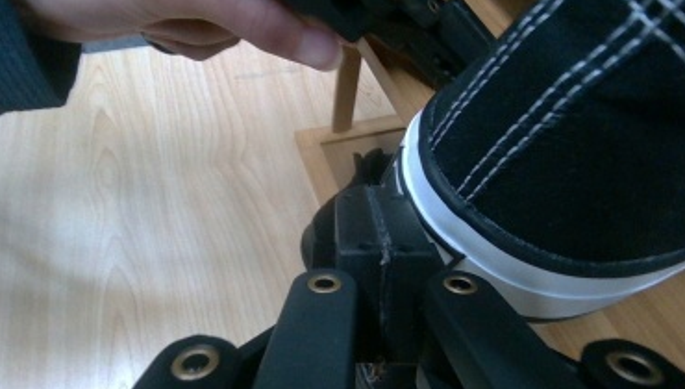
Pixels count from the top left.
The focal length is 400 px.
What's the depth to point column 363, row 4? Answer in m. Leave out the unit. 0.125
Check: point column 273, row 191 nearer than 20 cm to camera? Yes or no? No
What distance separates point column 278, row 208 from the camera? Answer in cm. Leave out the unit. 35.4
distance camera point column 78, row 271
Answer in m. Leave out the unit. 0.301
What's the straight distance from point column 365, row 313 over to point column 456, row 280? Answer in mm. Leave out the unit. 20
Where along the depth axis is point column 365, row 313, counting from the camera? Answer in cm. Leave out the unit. 8.2
